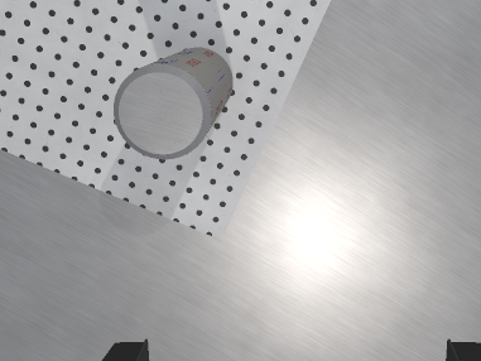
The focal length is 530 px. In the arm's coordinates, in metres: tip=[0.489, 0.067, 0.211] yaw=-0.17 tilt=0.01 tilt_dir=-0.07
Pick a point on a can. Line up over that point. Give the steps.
Can: pixel (172, 102)
Spot straight below the gripper: (288, 113)
Error right in the picture ≈ -0.063 m
Error up in the picture ≈ 0.032 m
Picture right, in the arm's axes = (cos(yaw), sin(yaw)) = (cos(-0.17), sin(-0.17)) = (0.986, -0.169)
Picture up, in the arm's axes = (-sin(yaw), cos(yaw)) = (0.169, 0.986)
Move = error right * picture right + error up * picture up = -0.063 * (0.986, -0.169) + 0.032 * (0.169, 0.986) = (-0.057, 0.042) m
Target = tip + move = (0.489, 0.067) + (-0.057, 0.042) = (0.432, 0.109) m
Distance to move = sqrt((-0.057)^2 + 0.042^2) = 0.071 m
Lined up already (within 0.02 m)? 0.071 >= 0.02, so no
